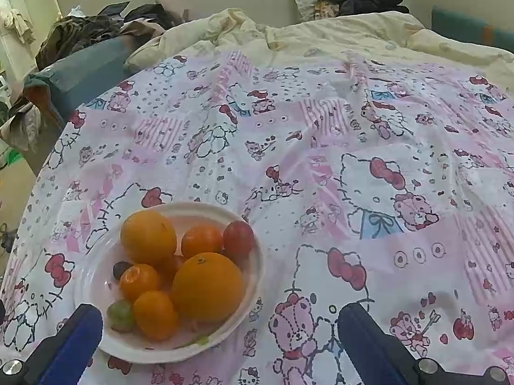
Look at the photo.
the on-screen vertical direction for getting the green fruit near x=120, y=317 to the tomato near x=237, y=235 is up
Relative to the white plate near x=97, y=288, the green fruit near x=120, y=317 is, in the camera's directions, 4 centimeters right, 2 centimeters down and 4 centimeters back.
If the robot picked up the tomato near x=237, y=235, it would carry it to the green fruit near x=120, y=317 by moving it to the left in the frame.
